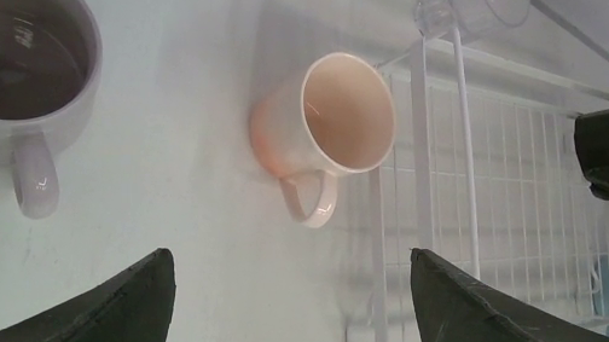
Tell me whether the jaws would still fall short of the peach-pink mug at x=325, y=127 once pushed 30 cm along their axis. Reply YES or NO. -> NO
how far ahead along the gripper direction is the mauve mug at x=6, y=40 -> 18.6 cm
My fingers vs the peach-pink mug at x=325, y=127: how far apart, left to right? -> 2.8 cm to the right
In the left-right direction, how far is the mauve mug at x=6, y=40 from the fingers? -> 18.0 cm to the left
